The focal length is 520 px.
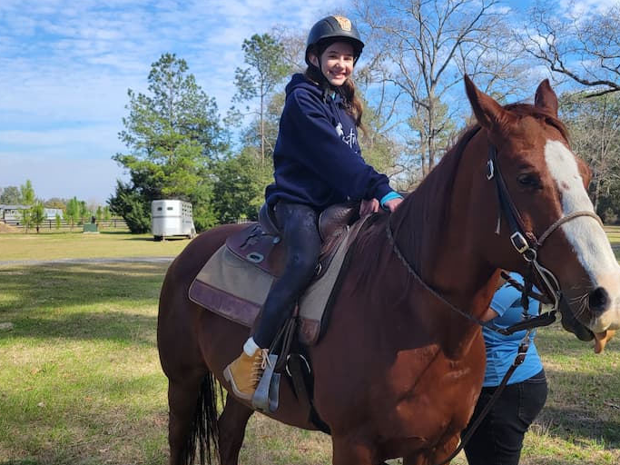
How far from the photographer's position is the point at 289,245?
8.66 ft

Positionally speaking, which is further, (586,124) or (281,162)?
(586,124)

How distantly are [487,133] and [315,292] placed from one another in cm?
111

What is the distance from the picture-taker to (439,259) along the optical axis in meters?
2.15

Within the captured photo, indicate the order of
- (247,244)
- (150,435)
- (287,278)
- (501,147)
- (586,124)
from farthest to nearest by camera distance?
(586,124), (150,435), (247,244), (287,278), (501,147)

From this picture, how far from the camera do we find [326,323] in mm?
2453

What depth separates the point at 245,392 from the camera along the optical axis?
2818 millimetres

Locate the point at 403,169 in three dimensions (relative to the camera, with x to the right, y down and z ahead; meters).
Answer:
(5.40, -3.65, 29.61)

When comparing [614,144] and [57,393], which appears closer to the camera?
[57,393]

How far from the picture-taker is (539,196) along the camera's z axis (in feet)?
5.64

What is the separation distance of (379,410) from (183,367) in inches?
79.3

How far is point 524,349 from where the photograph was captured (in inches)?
97.3

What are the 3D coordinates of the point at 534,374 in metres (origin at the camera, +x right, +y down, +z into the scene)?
(1.17, 0.74, 2.68)

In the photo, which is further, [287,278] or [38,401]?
[38,401]

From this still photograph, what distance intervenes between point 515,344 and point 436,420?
808mm

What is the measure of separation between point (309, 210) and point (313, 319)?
0.56m

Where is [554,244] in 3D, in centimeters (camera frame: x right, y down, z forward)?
(80, 4, 166)

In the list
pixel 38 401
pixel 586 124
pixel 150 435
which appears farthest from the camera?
pixel 586 124

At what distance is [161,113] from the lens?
49.1 m

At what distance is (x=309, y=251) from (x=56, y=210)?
88.3 m

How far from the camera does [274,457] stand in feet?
16.3

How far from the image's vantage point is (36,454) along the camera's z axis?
5208mm

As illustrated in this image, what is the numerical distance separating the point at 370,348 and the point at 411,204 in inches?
25.6
